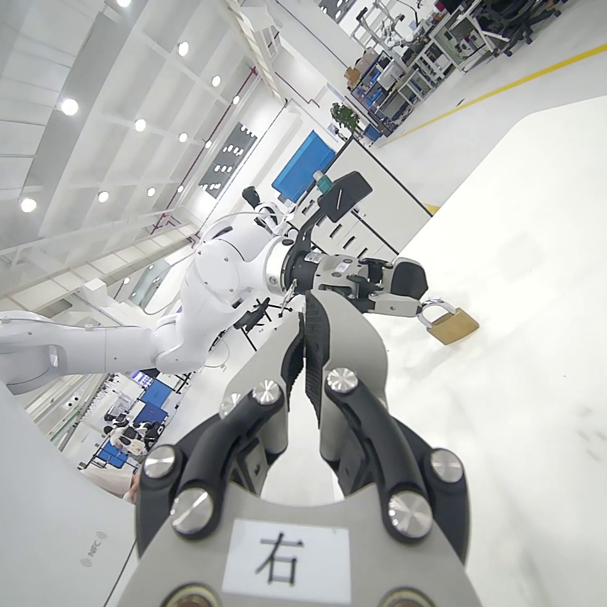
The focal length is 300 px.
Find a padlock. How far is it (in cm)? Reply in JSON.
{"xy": [456, 324], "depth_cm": 31.6}
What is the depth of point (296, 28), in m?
4.423
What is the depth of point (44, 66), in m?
2.535
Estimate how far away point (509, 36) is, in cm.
298.1
